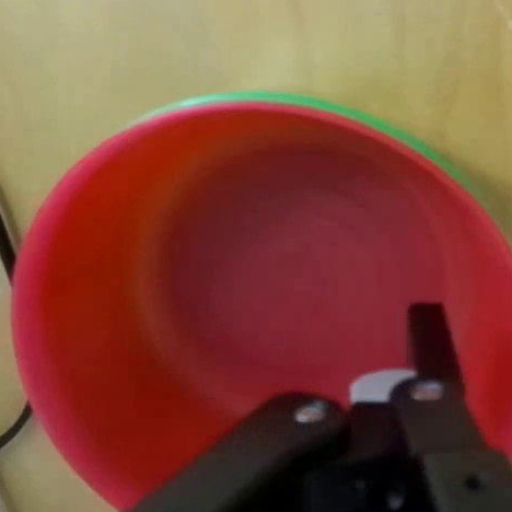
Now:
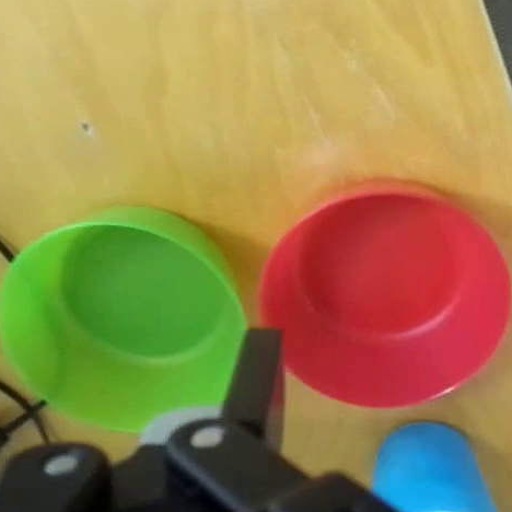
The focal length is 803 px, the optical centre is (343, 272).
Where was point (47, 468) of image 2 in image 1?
on the gripper
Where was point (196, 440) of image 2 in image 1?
on the gripper
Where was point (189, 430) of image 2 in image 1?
on the gripper
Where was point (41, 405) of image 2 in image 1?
out of view
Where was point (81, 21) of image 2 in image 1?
out of view
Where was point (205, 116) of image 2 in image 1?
out of view
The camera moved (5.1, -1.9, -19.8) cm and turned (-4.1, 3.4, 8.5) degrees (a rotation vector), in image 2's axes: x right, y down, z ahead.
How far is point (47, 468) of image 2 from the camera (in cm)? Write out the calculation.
In image 1: it moves with the camera, so can't triangulate
Depth: about 10.5 cm
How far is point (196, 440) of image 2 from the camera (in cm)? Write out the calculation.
In image 1: it moves with the camera, so can't triangulate
Depth: about 11.4 cm
